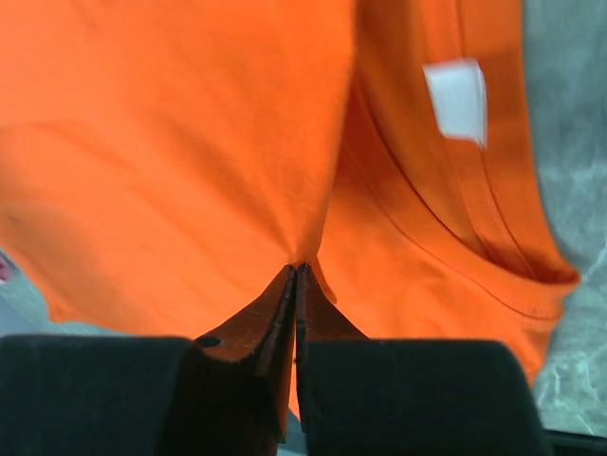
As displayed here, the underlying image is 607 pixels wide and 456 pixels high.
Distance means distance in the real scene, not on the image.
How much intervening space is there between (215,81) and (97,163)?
0.479 feet

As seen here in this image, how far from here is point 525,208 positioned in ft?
0.498

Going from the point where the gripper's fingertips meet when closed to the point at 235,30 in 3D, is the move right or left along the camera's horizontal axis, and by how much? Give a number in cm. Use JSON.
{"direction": "left", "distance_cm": 2.7}

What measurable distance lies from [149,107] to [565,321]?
0.805 ft

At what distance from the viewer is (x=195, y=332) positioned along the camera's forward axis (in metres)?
0.381

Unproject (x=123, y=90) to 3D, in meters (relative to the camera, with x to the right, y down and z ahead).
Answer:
(-0.107, -0.077, 0.211)

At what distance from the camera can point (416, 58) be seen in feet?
0.443

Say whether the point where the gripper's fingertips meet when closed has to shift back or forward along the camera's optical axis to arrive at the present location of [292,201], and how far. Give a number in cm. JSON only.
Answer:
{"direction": "forward", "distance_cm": 4.9}

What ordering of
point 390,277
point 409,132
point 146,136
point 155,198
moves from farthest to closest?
point 155,198, point 146,136, point 390,277, point 409,132

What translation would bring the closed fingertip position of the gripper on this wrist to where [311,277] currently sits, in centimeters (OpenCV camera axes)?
(0.5, -0.1, -2.4)

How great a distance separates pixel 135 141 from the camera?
234 mm

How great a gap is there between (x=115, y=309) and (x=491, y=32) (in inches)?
18.41

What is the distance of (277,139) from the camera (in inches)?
7.19

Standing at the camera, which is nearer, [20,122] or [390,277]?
[390,277]

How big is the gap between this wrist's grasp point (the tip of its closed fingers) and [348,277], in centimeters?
7.4

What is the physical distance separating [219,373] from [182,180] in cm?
21.3

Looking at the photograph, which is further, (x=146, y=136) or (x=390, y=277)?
(x=146, y=136)

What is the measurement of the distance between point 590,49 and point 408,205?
0.085 m

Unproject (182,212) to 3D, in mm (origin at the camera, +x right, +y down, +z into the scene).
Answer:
(-90, -10, 260)

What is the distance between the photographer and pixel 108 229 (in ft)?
1.067

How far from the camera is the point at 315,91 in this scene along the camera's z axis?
0.508ft

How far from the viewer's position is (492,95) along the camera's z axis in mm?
132

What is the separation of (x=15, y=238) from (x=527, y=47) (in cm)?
55.1

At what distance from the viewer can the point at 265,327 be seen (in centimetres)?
8.4

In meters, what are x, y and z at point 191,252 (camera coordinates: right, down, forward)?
(-0.093, 0.020, 0.287)

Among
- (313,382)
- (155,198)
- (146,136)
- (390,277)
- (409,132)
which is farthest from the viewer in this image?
(155,198)
